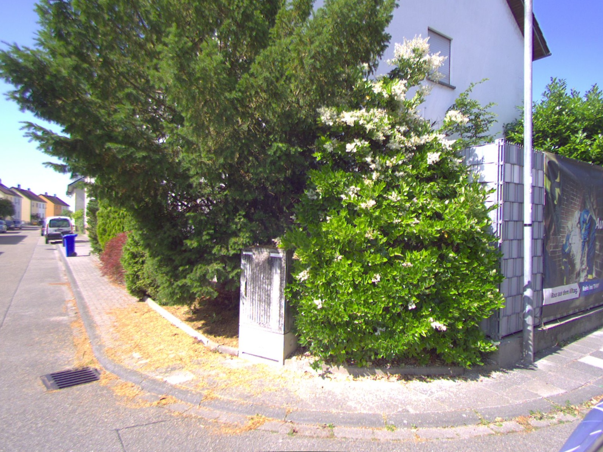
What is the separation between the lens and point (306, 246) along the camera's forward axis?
374cm

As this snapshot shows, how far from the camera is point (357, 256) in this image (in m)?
3.64

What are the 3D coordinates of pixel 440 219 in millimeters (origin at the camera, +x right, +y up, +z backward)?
(1404, 67, -3778)

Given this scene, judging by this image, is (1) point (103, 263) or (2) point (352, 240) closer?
(2) point (352, 240)

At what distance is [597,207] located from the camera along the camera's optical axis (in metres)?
5.41

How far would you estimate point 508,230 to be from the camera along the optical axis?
158 inches

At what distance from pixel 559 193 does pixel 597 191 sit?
48.8 inches

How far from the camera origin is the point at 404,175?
3.71 meters

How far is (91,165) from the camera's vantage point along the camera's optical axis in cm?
416

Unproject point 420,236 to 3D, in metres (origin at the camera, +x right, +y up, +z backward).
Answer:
(1.13, -0.10, -3.53)

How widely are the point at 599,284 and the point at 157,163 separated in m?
6.19

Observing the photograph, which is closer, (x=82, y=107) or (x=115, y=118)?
(x=82, y=107)

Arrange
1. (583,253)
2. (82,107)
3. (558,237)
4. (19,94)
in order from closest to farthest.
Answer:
(19,94) < (82,107) < (558,237) < (583,253)

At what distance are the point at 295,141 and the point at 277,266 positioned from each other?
4.80 feet

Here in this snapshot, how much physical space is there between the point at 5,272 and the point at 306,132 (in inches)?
455

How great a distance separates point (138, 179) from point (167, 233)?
2.21ft

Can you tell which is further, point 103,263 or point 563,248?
point 103,263

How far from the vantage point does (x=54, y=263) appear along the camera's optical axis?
14.0m

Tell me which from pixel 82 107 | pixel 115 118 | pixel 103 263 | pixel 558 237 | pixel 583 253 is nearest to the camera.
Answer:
pixel 82 107

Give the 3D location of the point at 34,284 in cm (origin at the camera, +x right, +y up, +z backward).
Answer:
(-652, -138, -922)

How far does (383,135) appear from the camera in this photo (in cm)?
379

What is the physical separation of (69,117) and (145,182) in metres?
0.94

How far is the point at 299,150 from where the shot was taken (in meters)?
4.09
